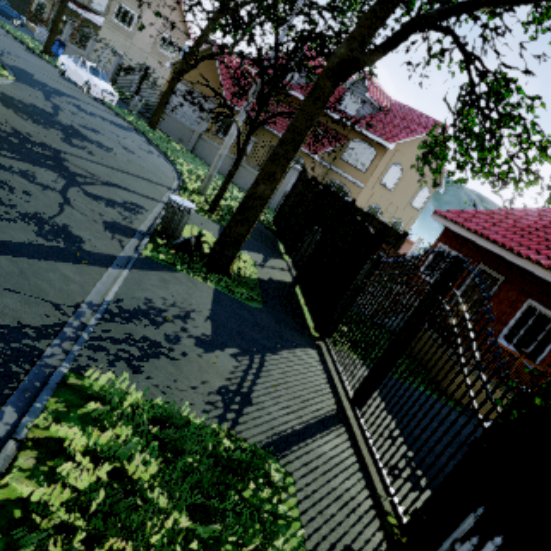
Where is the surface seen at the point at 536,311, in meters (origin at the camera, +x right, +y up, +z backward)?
(6.87, -1.08, -14.91)

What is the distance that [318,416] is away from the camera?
8063 millimetres

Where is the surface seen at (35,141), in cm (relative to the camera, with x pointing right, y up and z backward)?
(-622, 332, -1458)

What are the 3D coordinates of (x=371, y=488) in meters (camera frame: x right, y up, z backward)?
(1.24, -2.80, -6.86)

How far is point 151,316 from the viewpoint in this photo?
8301 mm

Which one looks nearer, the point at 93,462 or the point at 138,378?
the point at 93,462

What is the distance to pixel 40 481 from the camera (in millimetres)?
4113

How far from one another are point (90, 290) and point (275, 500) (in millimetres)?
4372

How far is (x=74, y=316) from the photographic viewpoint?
7.06 meters

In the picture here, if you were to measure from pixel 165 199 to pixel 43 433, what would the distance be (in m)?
13.2

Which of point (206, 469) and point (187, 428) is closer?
point (206, 469)

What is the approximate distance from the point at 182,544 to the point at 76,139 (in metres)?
16.1

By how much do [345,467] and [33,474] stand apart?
4.16 m

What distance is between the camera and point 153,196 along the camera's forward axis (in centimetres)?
1670

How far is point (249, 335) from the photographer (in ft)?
31.9

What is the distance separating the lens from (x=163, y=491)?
4.67m

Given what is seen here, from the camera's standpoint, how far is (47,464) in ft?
14.2

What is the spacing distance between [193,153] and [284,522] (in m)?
30.1

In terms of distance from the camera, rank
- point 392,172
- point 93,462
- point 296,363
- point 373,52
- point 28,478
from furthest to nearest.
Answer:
point 392,172, point 373,52, point 296,363, point 93,462, point 28,478

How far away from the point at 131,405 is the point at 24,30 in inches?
1940

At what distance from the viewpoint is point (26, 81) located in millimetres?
23304

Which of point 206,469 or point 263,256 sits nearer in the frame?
point 206,469

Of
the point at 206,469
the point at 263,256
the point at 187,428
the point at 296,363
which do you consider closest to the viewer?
the point at 206,469
